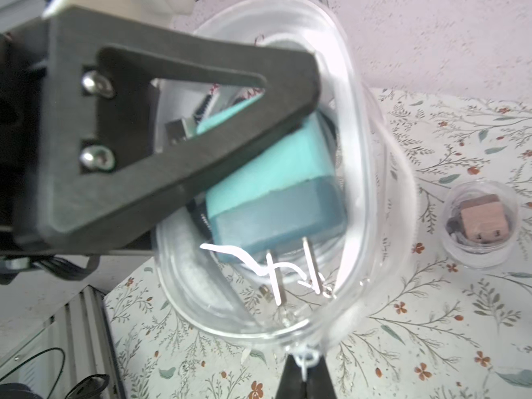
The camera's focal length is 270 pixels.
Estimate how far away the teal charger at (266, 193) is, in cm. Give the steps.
True size ~ 4.1 cm
Edge pixels: (207, 212), (334, 172)
Apparent size = sqrt((334 - 207)**2 + (212 - 172)**2) = 133 px
Depth = focal length * true size / apparent size = 270 * 4.1 / 133 = 8.3 cm
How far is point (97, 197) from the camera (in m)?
0.07
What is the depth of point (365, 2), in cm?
56.9
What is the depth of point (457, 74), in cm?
53.1
